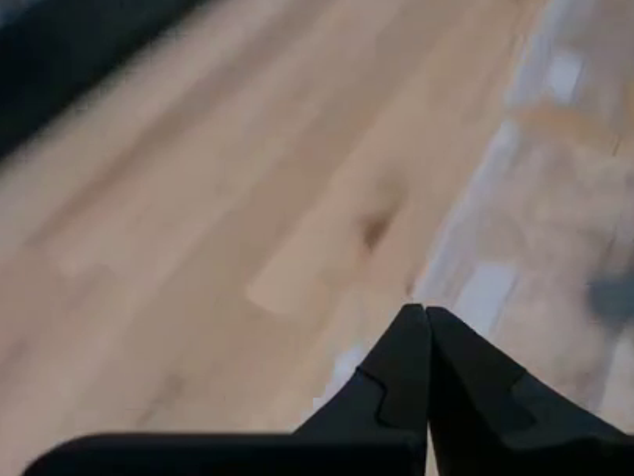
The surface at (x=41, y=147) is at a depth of 34.1 cm.
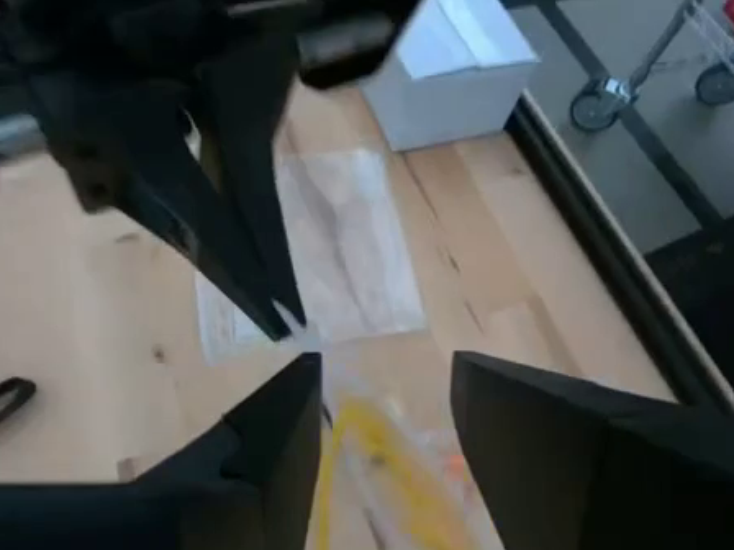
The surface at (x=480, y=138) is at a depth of 46.3 cm.
